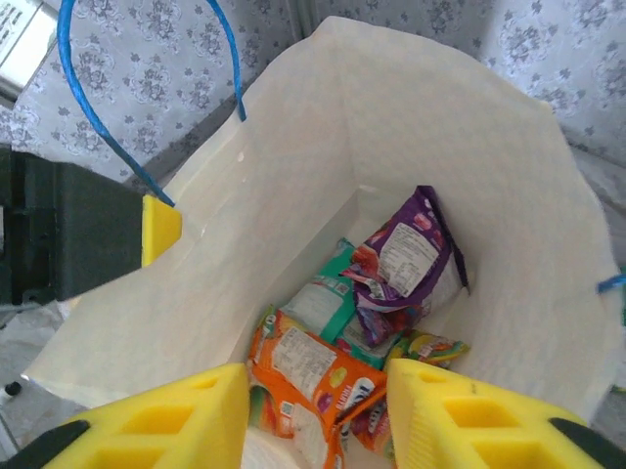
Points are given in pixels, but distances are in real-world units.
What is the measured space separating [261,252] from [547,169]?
0.24 m

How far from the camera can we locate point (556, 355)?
0.18 m

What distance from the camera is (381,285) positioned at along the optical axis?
35.0 centimetres

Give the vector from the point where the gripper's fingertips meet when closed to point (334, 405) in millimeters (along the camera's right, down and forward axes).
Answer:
(15, 103, 217)

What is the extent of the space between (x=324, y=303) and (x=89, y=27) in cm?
42.7

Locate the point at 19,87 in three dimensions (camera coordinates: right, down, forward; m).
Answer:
(-0.122, -0.061, 0.156)

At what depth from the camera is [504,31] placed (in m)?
0.47

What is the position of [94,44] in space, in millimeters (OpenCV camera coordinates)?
(-270, -234, 464)

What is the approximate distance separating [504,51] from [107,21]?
1.638 ft

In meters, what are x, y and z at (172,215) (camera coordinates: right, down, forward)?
(-0.075, -0.010, 0.203)

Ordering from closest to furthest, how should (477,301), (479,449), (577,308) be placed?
1. (479,449)
2. (577,308)
3. (477,301)

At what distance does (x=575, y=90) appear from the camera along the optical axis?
18.21 inches

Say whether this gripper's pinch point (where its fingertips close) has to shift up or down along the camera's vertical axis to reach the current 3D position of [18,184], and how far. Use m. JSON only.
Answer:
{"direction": "up", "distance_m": 0.055}

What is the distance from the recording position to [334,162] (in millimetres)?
369

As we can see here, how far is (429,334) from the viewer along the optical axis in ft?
1.16

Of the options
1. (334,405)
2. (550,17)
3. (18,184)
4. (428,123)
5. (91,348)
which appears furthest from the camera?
(550,17)

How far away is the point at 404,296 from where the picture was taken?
13.58 inches

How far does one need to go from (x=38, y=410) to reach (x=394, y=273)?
1.457 feet

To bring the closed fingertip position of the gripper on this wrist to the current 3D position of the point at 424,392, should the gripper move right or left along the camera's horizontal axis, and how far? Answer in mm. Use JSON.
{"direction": "right", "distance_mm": 20}

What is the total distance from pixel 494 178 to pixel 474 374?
0.492ft

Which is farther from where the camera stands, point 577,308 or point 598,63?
point 598,63

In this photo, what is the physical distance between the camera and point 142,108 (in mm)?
558

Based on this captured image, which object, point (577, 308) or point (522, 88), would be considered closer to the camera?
point (577, 308)

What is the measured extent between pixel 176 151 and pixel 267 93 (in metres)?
0.44

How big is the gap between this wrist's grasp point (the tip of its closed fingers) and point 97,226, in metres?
0.12

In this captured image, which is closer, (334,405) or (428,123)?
(428,123)

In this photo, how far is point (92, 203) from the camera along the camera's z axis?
162mm
